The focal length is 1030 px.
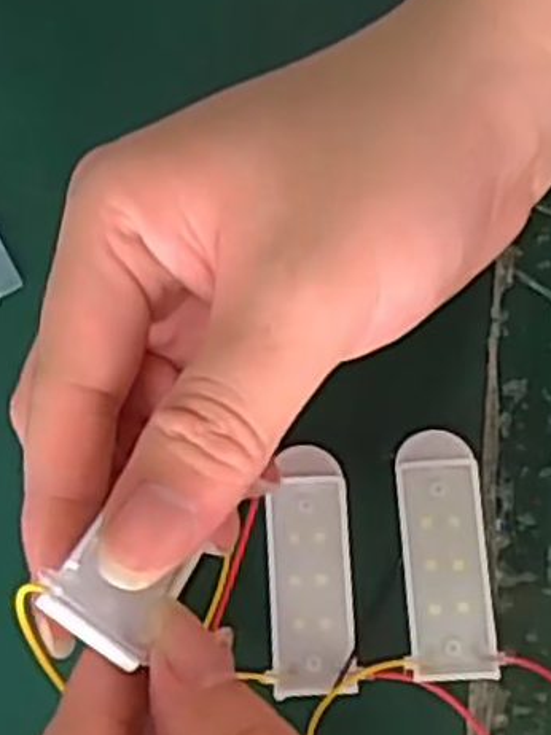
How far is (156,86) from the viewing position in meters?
0.296

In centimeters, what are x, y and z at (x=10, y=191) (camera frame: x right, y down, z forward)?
(-7.1, -4.7, 27.3)

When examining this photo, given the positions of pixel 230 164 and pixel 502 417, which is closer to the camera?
pixel 230 164

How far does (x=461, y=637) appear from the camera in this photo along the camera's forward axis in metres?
0.247

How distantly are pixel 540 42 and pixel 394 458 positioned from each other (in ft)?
0.353

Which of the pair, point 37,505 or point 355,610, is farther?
point 355,610

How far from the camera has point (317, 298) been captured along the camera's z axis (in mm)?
178

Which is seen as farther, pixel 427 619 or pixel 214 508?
pixel 427 619

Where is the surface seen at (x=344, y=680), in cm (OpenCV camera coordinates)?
(1.6, 7.4, 24.7)

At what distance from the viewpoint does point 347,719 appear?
0.808 ft

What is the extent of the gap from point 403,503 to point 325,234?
3.84 inches

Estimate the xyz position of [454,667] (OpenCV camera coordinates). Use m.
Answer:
(0.042, 0.070, 0.245)

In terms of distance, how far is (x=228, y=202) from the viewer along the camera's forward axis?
185mm

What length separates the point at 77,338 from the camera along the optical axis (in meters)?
0.188

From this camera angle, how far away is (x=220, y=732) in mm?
164

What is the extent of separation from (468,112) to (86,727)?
126mm

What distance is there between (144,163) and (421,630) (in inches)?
5.12

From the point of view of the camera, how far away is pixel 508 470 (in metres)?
0.258

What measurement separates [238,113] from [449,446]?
10.5 centimetres

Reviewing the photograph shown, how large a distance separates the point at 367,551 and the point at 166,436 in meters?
0.091

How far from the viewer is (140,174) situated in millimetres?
192
